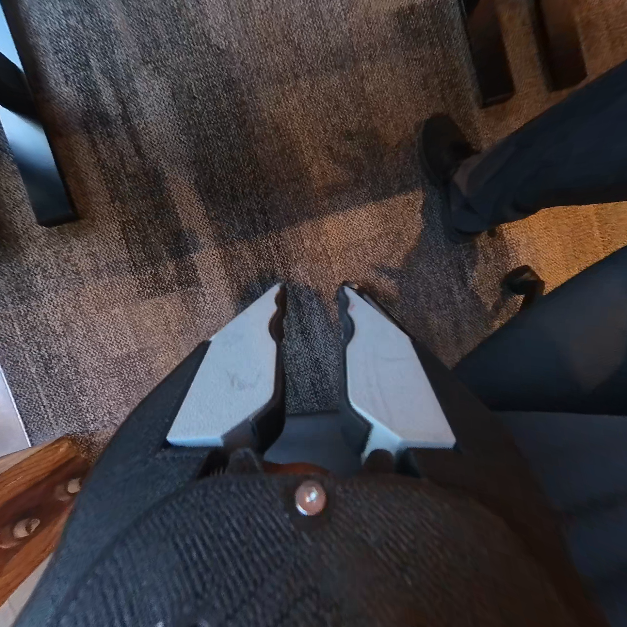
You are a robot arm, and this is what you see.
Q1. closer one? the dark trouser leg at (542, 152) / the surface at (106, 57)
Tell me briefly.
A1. It's the dark trouser leg at (542, 152).

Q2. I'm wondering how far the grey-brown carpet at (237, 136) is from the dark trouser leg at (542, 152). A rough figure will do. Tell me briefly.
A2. It comes to 0.59 m.

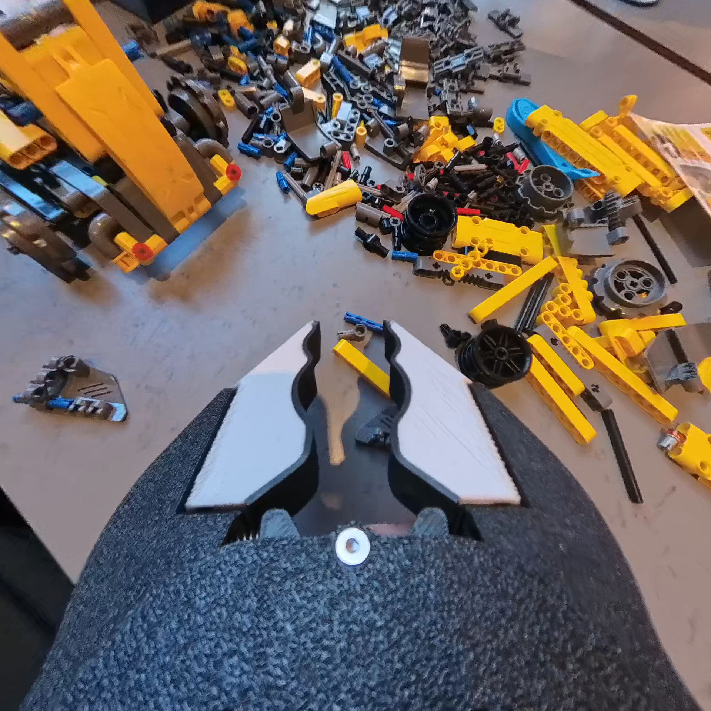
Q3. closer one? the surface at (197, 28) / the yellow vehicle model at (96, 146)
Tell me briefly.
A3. It's the yellow vehicle model at (96, 146).

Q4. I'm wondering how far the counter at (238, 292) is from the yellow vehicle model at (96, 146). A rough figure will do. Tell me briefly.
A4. It comes to 0.08 m.

